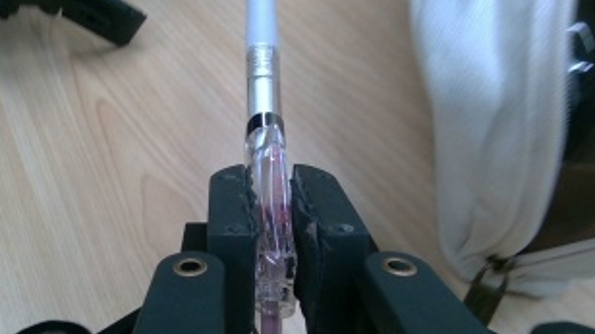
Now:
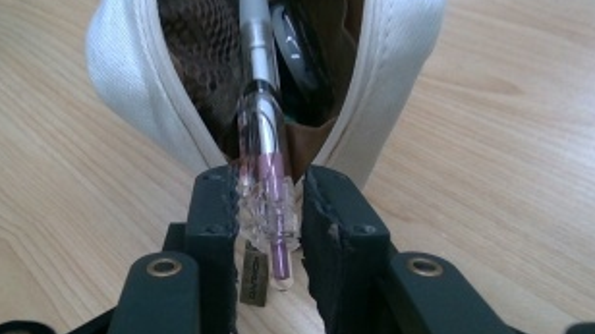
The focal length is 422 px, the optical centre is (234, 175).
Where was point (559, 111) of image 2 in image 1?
out of view
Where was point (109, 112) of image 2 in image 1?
[295, 89]
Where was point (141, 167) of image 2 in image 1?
[333, 157]
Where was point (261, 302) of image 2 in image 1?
out of view
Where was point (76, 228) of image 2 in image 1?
hidden
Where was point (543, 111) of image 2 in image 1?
out of view
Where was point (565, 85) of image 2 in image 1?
out of view
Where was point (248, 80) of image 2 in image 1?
moved
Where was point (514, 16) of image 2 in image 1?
out of view
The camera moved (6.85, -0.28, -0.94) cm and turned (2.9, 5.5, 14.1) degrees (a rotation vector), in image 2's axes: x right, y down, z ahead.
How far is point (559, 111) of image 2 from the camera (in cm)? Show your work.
In image 1: out of view, so can't triangulate
Depth ≈ 18.8 cm
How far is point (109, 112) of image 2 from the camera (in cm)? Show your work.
In image 1: (295, 89)
Lens distortion: small
With the camera's turn undone = (295, 89) rotated by (-2.9, -5.5, -14.1) degrees = (234, 104)
Parallax in x = 234 − 109 = 125 px
Pixels from centre = 234 − 234 = 0 px
Depth = (focal length × move right − pixels from centre × move ahead) ÷ parallax = (422 × 6.85 − 0 × (-0.94)) ÷ 125 = (2890.7 − 0) ÷ 125 = 2890.7 ÷ 125 = 23.1 cm
